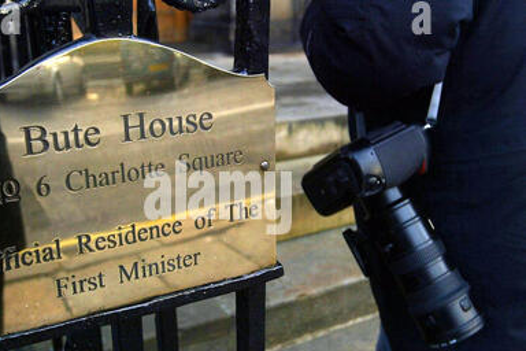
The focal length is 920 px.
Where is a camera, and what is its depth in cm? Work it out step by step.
Pixel: (397, 226)
Edges: (351, 144), (458, 339)
Apparent size = sqrt((458 - 351)^2 + (339 - 144)^2) = 222 px
Physical size: about 24.7 cm
Depth = focal length * physical size / apparent size = 920 * 24.7 / 222 = 102.4 cm
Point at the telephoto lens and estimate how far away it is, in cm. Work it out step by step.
Pixel: (422, 270)
Edges: (380, 194), (460, 340)
Apparent size = sqrt((460 - 380)^2 + (340 - 194)^2) = 166 px
Physical size: about 18.7 cm
Depth = focal length * physical size / apparent size = 920 * 18.7 / 166 = 103.6 cm
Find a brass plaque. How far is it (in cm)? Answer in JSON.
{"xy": [92, 187], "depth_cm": 84.1}
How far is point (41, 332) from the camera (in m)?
0.861
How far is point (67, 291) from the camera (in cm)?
86.3
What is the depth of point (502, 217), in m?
1.020
